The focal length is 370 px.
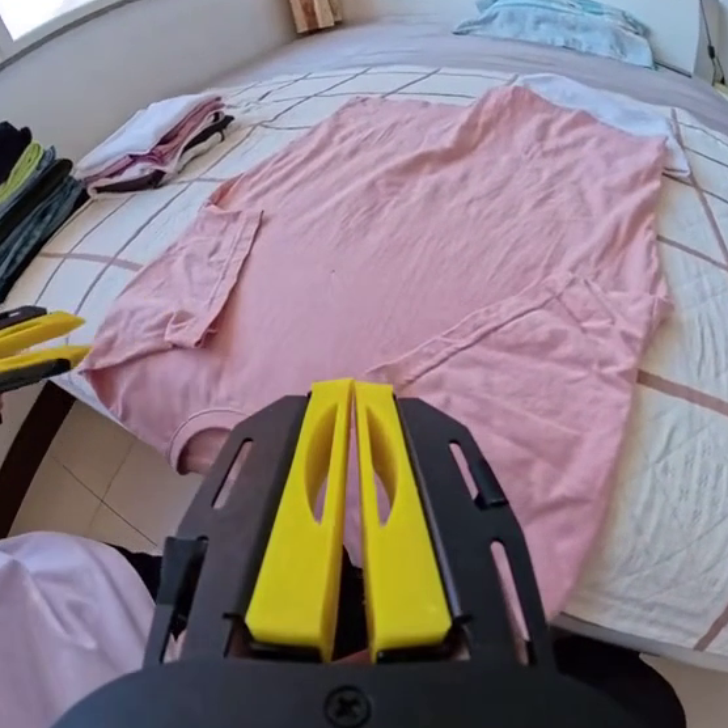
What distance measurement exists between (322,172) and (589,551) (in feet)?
1.433

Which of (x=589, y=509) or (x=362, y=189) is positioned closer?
(x=589, y=509)

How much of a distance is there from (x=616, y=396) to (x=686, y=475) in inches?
2.68

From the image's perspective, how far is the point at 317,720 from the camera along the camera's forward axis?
0.112ft

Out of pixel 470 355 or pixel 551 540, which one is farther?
pixel 470 355

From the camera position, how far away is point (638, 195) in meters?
0.290

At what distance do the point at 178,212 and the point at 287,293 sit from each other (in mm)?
262

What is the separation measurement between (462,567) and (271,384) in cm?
20.7

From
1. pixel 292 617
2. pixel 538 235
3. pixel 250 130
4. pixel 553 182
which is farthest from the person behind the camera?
pixel 250 130

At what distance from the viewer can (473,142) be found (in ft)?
1.267

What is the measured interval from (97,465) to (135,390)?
817 mm

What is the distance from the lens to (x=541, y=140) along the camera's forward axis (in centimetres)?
38.0

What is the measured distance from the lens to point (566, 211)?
0.300 metres

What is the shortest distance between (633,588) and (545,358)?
15.2 cm

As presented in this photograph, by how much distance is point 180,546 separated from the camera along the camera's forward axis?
0.209 feet

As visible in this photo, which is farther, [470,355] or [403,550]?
[470,355]

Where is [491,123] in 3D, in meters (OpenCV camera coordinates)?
(0.155, -0.303, 0.397)

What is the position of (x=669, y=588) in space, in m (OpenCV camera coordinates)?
(0.187, 0.123, 0.145)

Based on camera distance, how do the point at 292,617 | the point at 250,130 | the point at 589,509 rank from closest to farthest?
the point at 292,617 → the point at 589,509 → the point at 250,130

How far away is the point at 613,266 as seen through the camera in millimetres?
249

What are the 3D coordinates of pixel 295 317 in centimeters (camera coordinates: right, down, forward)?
(-5.0, -3.5, 27.0)

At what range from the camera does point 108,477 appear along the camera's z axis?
0.828m

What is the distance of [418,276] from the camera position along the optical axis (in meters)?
0.267
